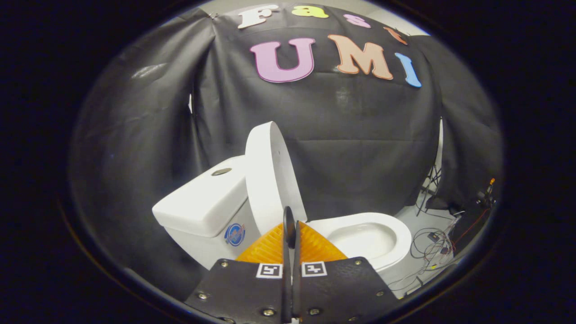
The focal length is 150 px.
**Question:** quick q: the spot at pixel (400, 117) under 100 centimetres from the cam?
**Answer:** Yes.

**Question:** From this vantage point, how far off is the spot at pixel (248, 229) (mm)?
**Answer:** Approximately 222 millimetres.

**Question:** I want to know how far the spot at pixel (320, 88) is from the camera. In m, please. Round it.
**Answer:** Approximately 0.58 metres.

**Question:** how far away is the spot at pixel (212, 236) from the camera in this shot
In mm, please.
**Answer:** Approximately 148 millimetres.

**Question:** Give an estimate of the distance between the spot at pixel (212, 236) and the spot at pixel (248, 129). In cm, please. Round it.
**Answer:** Approximately 59 centimetres.

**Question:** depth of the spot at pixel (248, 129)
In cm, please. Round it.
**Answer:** Approximately 64 centimetres.

